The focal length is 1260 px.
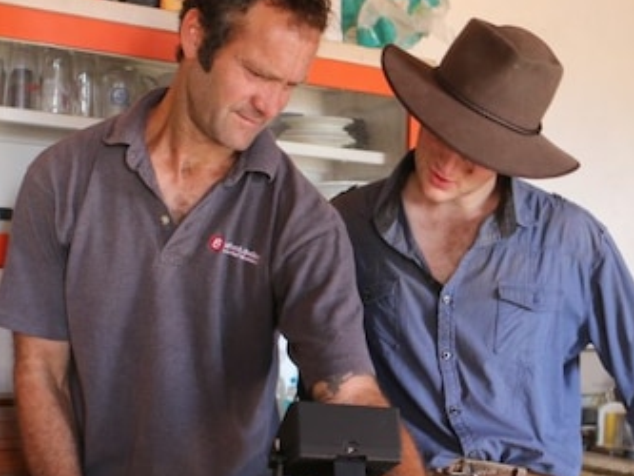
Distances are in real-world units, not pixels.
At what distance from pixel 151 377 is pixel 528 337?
66 centimetres

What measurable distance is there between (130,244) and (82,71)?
2.97ft

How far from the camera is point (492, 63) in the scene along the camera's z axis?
2.13m

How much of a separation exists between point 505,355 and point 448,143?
0.36 meters

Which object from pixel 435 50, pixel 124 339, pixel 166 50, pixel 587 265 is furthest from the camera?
pixel 435 50

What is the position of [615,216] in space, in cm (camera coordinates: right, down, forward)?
(97, -7, 403)

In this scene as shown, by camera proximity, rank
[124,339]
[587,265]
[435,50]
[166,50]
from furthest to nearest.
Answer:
[435,50], [166,50], [587,265], [124,339]

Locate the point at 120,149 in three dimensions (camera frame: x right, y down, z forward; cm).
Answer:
(-28, -13, 189)

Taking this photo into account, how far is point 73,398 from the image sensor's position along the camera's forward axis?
1.90 m

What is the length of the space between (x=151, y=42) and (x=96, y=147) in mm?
759

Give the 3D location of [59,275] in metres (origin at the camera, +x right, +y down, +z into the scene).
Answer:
(-0.37, 0.06, 1.86)

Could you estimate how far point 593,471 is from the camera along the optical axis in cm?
317

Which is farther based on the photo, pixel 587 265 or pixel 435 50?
pixel 435 50

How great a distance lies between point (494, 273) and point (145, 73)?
100 cm

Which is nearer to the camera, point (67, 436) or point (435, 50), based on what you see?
point (67, 436)

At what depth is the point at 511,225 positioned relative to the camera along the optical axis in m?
2.13

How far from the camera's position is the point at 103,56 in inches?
104

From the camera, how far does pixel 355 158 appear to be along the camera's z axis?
301 cm

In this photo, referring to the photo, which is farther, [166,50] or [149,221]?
[166,50]

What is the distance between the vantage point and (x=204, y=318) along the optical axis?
1.82 m

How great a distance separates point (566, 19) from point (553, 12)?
0.21ft

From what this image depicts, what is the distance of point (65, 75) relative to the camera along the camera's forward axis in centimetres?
262

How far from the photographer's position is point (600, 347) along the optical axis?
222 cm
